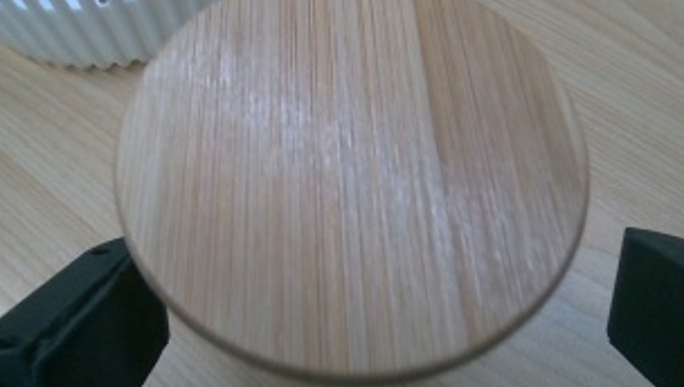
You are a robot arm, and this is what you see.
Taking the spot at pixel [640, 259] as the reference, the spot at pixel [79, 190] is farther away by 0.076 metres.
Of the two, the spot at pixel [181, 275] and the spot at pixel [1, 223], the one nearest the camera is the spot at pixel [181, 275].
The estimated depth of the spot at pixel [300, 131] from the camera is 0.082 metres.
